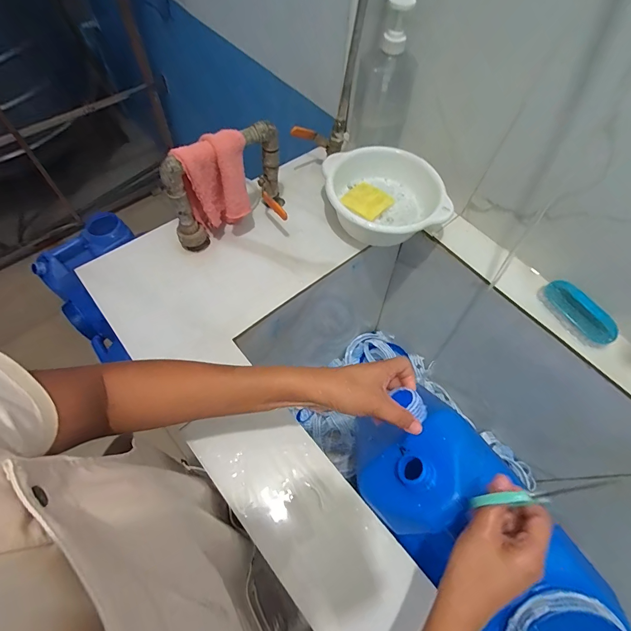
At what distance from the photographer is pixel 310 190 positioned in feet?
2.280

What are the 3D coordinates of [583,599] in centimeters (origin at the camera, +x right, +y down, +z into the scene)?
(27.4, 29.1, 35.7)

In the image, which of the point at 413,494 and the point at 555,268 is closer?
the point at 413,494

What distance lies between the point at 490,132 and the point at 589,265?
0.257 m

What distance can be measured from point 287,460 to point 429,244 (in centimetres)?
46.4

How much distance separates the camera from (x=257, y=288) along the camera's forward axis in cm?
57.2

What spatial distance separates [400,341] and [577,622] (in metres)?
0.636

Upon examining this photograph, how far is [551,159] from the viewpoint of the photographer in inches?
19.62

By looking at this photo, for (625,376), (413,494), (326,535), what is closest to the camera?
(413,494)

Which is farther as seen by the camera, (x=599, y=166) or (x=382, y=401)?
(x=599, y=166)

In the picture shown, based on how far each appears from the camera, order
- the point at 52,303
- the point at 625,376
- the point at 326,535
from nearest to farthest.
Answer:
the point at 326,535
the point at 625,376
the point at 52,303

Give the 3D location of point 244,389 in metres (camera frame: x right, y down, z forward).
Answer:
(-0.069, 0.071, 0.338)

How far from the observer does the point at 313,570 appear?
16.19 inches

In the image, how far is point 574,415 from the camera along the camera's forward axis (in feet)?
2.254

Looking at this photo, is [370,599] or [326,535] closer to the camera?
[370,599]

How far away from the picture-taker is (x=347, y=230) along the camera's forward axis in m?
0.630

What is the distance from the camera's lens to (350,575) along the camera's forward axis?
40.4 cm

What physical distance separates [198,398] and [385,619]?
0.318m

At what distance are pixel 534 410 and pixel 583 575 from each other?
0.412 metres

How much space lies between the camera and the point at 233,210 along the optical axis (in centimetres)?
55.6

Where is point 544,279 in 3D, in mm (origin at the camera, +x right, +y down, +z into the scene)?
(394, -63, 600)

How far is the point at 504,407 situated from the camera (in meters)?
0.801

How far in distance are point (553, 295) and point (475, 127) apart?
0.306 metres
